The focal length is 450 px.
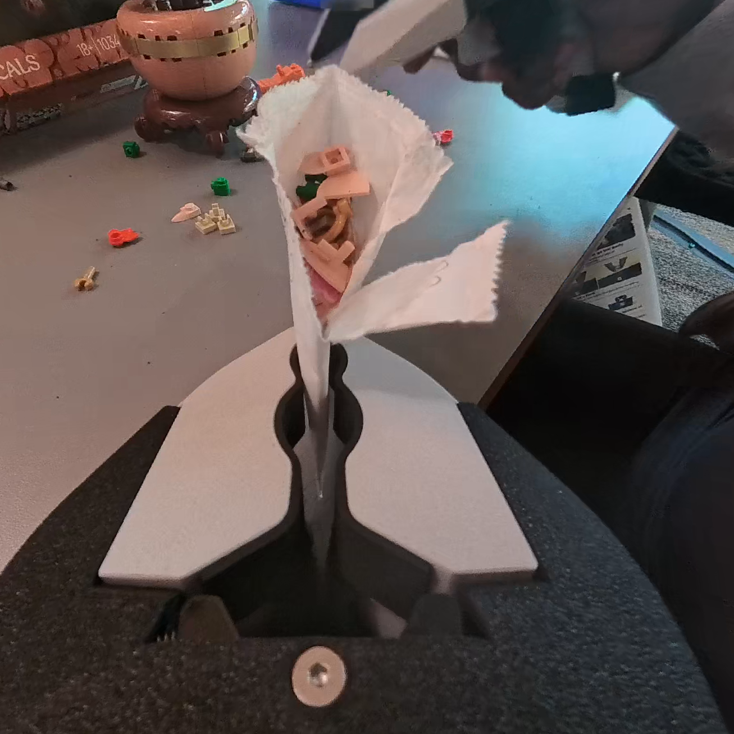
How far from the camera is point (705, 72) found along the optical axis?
0.23 m

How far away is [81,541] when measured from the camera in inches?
2.54

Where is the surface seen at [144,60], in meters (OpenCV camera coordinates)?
(-0.129, -0.174, 0.244)

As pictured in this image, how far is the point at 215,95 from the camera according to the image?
0.883ft

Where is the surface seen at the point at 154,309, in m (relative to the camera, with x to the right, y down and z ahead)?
(-0.096, -0.025, 0.191)

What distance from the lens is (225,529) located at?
6.8 centimetres

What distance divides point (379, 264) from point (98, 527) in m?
0.18

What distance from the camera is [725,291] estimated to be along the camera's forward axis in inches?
51.05

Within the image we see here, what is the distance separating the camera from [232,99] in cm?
27.6

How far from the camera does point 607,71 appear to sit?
0.790 feet

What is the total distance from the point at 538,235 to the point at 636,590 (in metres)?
0.20

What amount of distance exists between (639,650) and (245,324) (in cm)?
16.3

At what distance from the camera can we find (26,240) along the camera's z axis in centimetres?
21.8

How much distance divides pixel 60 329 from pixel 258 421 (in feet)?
0.47

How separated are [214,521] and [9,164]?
12.96 inches

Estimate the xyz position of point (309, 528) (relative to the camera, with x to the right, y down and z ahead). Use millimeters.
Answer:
(-19, 49, 136)

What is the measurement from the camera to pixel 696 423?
0.954 ft
